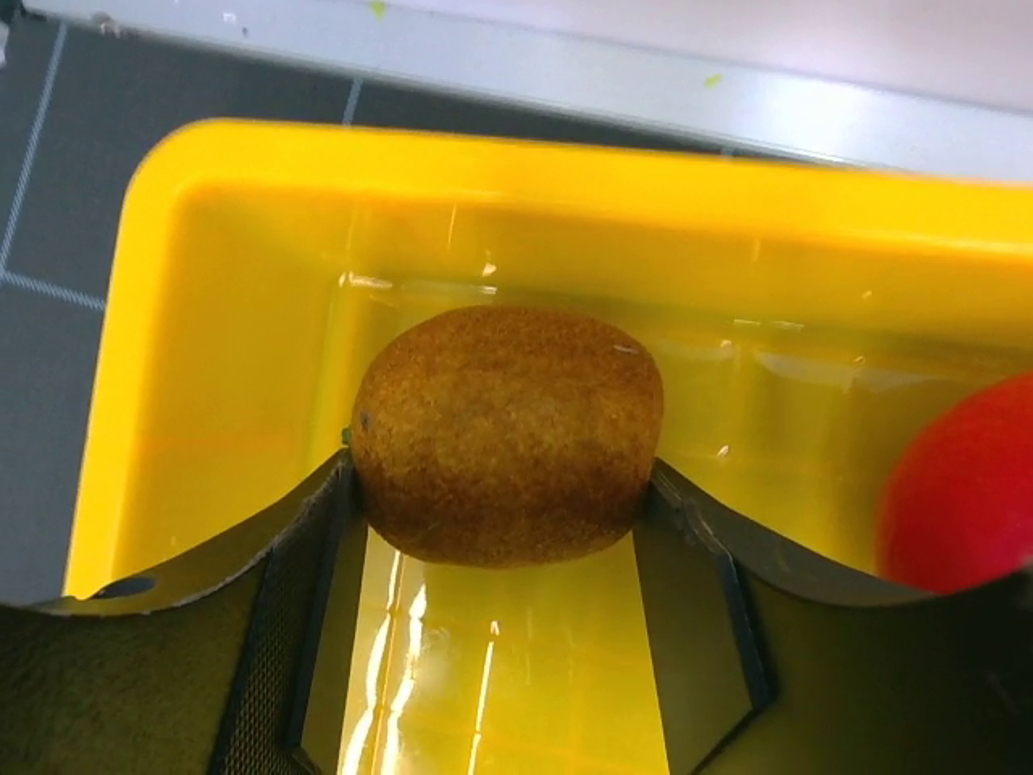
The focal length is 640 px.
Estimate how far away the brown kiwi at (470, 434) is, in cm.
12.0
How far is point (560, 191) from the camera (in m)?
0.10
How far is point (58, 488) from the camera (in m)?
0.19
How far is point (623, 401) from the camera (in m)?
0.12
